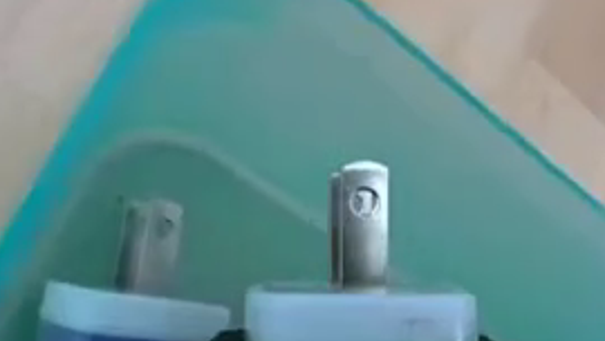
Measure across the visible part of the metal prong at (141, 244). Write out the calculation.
Actual span ≈ 1.1 cm
Edges: (122, 242), (178, 250)
Span in pixels = √((178 - 122)² + (250 - 242)²) = 57 px
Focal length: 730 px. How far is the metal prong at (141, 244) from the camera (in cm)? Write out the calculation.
Distance = focal length × actual span / span in pixels = 730 × 1.1 / 57 = 14.1 cm
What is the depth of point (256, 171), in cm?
16.0
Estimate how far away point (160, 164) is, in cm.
15.1
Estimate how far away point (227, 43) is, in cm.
15.9
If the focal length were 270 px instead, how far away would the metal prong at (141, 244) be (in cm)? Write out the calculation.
Distance = focal length × actual span / span in pixels = 270 × 1.1 / 57 = 5.2 cm
